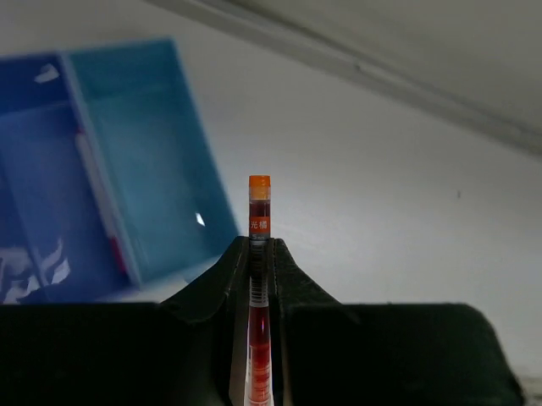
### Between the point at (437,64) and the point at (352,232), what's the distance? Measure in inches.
8.8 inches

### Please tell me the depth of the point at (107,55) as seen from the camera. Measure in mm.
230 millimeters

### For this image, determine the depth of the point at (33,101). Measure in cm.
25.4 centimeters

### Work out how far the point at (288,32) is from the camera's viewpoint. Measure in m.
0.371 meters

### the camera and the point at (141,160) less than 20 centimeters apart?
no

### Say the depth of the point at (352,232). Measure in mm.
337 millimeters

